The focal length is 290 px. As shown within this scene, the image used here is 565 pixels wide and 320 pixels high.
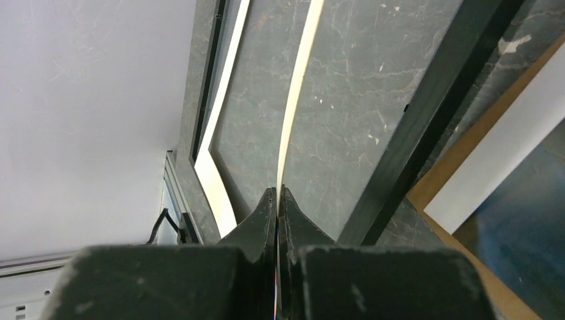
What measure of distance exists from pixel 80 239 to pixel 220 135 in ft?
1.836

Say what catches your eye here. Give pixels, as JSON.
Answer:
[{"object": "white mat", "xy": [292, 100]}]

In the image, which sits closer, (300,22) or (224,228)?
(300,22)

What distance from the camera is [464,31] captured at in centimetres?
12.0

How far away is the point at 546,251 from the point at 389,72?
0.109 metres

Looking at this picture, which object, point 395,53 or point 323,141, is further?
point 323,141

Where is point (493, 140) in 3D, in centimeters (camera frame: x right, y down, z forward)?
(8.9, -0.9, 12.0)

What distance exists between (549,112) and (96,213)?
2.634 ft

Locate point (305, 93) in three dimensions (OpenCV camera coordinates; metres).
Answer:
(0.020, -0.055, 0.233)

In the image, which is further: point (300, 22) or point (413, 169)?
point (300, 22)

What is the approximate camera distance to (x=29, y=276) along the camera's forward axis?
608mm

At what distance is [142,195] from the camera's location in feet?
2.352

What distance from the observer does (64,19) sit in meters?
0.484

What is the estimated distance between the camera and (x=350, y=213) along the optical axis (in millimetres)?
192

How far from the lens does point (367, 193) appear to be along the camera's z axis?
17.0 cm

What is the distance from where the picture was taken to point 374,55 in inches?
6.86

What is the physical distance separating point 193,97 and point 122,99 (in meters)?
0.193

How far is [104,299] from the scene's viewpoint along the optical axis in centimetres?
3.0
